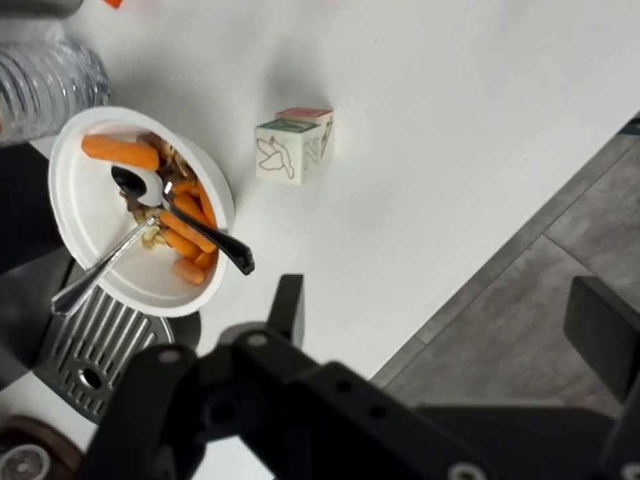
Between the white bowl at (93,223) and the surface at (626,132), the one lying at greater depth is the surface at (626,132).
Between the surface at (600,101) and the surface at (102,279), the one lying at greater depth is the surface at (102,279).
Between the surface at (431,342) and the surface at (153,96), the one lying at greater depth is the surface at (431,342).
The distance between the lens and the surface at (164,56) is 0.35 meters.
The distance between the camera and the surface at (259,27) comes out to 0.32 meters.
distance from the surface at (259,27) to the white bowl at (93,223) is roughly 0.20 meters
